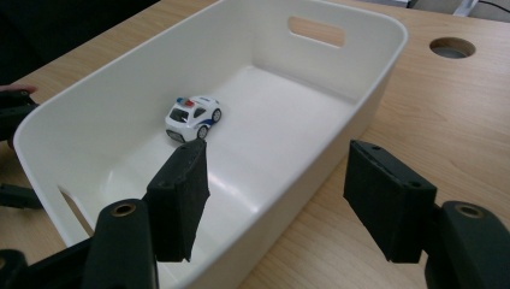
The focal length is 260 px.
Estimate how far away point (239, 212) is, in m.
0.226
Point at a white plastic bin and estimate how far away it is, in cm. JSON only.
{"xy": [296, 86], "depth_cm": 32.1}
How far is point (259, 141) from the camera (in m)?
0.274
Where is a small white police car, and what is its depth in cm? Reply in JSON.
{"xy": [195, 111], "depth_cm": 26.7}
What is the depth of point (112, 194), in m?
0.258
